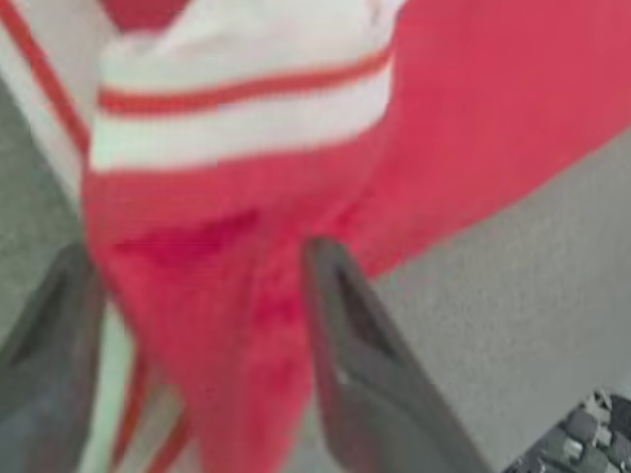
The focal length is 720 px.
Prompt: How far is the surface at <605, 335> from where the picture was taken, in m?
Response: I'd say 0.257 m.

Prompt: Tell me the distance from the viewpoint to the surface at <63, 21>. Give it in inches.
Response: 5.1 in from the camera.

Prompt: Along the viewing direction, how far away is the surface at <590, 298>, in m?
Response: Somewhere near 0.252 m.

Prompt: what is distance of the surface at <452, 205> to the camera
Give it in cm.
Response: It's about 20.1 cm away.

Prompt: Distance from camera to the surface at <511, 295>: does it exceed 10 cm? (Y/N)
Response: Y

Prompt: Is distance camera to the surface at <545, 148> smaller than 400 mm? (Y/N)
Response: Y

